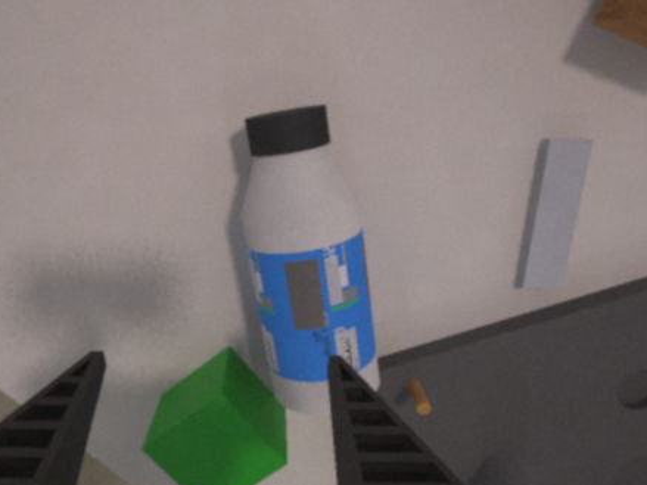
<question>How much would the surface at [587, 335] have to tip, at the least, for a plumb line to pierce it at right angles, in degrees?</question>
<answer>0</answer>
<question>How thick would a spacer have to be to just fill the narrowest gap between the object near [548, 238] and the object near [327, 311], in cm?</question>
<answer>7.0</answer>
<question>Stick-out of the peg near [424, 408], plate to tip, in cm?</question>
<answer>2.0</answer>
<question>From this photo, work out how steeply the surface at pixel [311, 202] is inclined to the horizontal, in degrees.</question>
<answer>26</answer>
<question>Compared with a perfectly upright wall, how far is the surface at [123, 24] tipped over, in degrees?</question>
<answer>90</answer>
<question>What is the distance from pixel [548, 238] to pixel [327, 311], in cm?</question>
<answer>10.6</answer>
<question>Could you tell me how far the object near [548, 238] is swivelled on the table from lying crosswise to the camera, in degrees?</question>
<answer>87</answer>
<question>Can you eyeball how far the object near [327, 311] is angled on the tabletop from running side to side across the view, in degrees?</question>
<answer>82</answer>
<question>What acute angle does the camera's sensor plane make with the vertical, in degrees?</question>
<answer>73</answer>
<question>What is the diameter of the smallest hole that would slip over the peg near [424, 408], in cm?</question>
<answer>0.6</answer>
